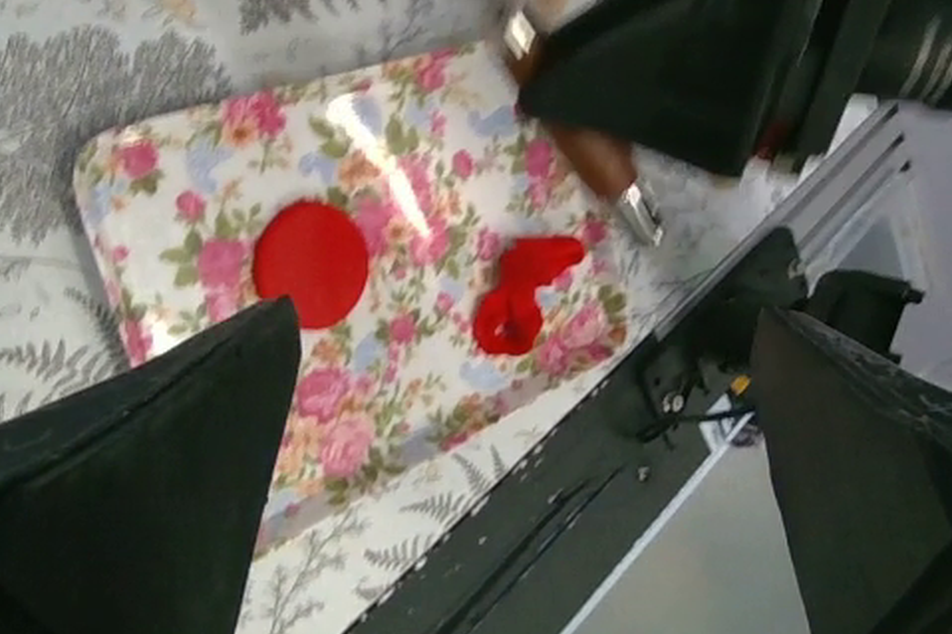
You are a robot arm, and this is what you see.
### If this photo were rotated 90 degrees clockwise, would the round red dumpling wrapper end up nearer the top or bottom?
top

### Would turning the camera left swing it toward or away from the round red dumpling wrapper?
toward

